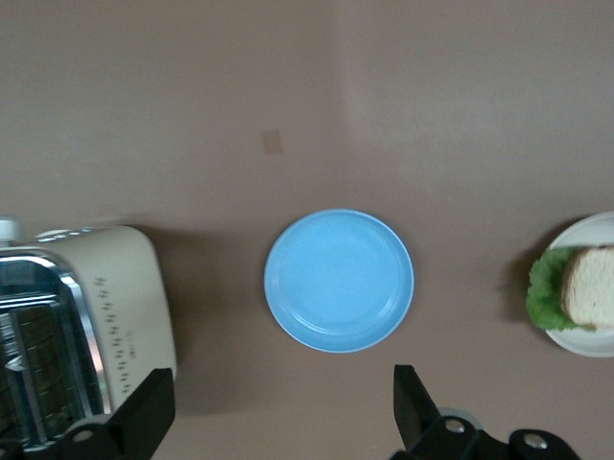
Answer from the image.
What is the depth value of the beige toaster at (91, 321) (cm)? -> about 34.9 cm
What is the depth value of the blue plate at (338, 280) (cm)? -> about 51.3 cm
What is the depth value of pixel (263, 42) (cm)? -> about 47.1 cm
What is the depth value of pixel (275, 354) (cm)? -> about 53.9 cm
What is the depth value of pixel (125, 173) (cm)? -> about 50.0 cm
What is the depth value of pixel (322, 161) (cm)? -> about 49.3 cm
